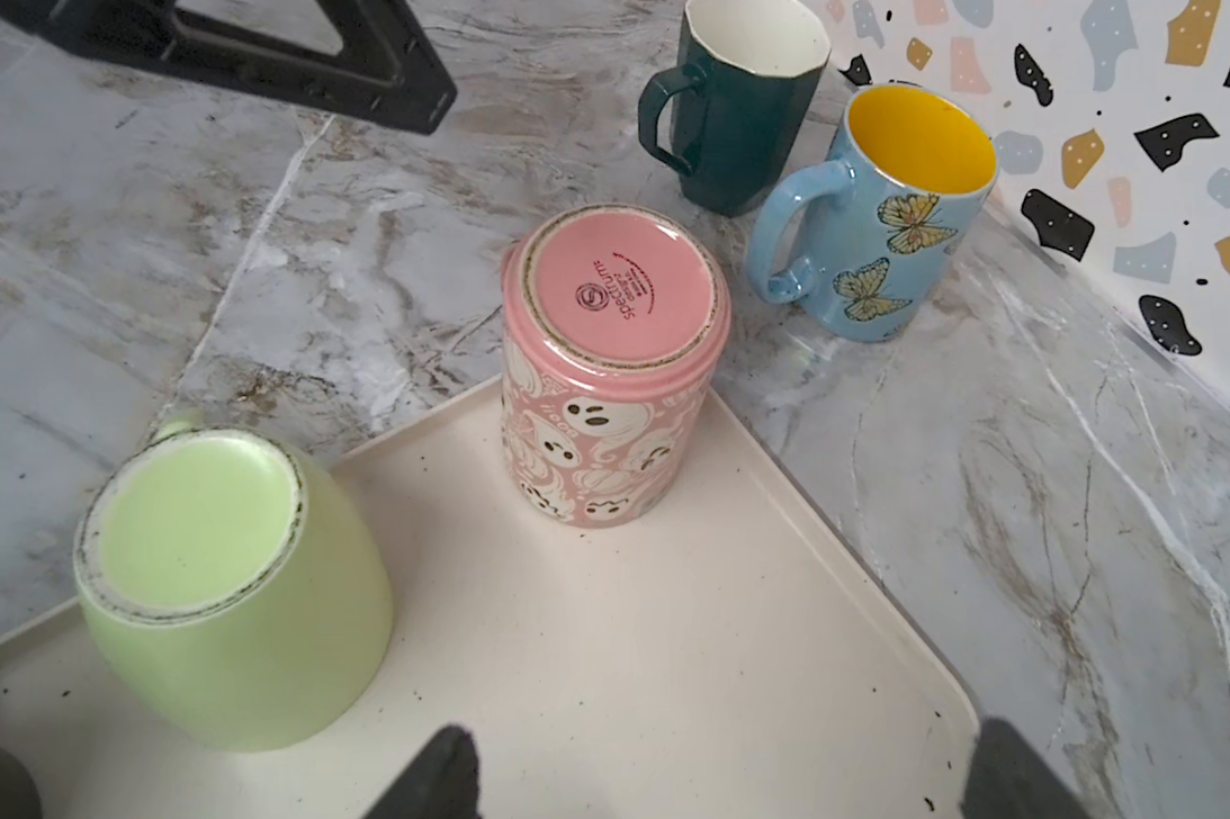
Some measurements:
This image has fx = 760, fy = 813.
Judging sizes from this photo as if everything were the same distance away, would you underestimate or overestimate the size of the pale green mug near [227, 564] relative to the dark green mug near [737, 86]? overestimate
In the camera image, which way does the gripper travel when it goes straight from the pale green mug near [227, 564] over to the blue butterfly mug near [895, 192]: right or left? right
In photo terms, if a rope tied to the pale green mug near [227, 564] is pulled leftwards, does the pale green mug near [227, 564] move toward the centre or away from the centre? away from the centre
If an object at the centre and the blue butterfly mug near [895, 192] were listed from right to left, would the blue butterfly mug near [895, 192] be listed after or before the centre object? before
